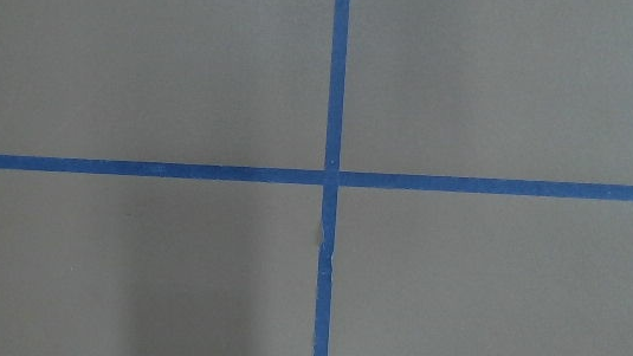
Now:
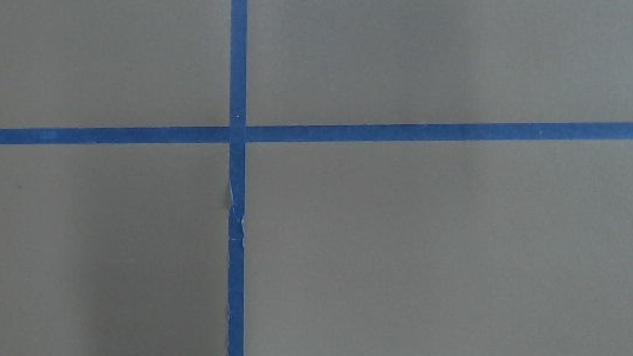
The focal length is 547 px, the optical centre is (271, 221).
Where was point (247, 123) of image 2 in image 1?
[340, 169]
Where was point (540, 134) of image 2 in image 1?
[607, 193]
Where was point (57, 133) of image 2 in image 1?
[166, 167]
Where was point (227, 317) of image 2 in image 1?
[313, 343]
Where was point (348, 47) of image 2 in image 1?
[436, 105]
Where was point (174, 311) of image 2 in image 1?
[265, 335]
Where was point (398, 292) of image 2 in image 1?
[470, 330]
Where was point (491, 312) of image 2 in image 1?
[554, 353]
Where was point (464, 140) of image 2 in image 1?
[538, 195]
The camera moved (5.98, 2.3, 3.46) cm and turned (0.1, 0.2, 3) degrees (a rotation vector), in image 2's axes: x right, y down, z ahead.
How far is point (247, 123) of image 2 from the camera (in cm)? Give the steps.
In image 1: (340, 169)
Lens distortion: small
Without the rotation = (340, 169) rotated by (-0.1, -0.2, -3) degrees = (335, 166)
Parallax in x = 335 - 247 = 88 px
Pixels from centre = 335 - 271 = 64 px
Depth = (focal length × move right - pixels from centre × move ahead) / parallax = (547 × 5.98 - 64 × 3.46) / 88 = (3271.06 - 221.44) / 88 = 3049.62 / 88 = 34.7 cm
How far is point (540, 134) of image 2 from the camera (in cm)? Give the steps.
In image 1: (607, 193)
Lens distortion: small
Without the rotation = (607, 193) rotated by (-0.1, -0.2, -3) degrees = (602, 177)
Parallax in x = 602 - 540 = 62 px
Pixels from centre = 602 - 271 = 331 px
Depth = (focal length × move right - pixels from centre × move ahead) / parallax = (547 × 5.98 - 331 × 3.46) / 62 = (3271.06 - 1145.26) / 62 = 2125.8 / 62 = 34.3 cm
